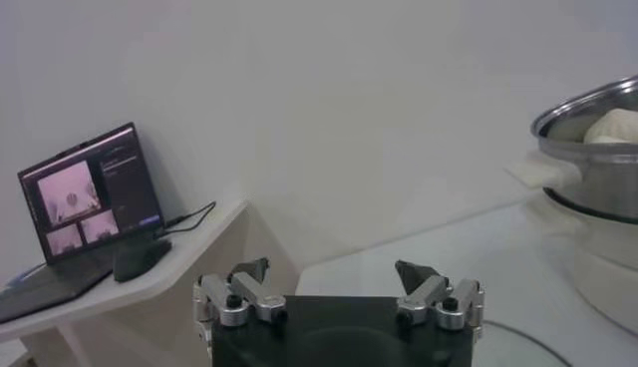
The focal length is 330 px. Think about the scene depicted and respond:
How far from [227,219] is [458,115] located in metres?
0.497

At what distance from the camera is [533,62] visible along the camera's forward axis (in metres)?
0.600

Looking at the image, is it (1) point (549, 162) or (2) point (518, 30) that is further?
(2) point (518, 30)

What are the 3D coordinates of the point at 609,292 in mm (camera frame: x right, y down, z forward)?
(305, 113, 343)

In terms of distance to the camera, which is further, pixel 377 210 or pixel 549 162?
pixel 377 210

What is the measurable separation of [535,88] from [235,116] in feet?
1.948

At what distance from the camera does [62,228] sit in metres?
0.785

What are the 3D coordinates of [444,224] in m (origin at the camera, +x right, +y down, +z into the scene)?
(0.266, 0.086, 0.703)

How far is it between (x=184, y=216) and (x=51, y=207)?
0.336 m

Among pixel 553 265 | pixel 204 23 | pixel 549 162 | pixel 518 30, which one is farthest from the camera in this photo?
pixel 204 23

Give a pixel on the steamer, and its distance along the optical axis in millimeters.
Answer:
[598, 105], 421 millimeters

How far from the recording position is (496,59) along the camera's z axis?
607 mm

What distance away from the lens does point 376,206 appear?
715 millimetres

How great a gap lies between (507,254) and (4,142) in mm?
1128

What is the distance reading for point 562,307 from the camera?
1.325 ft

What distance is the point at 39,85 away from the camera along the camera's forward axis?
73.7cm

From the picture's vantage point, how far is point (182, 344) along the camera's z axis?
89.3 centimetres

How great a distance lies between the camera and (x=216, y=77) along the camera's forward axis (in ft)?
2.233
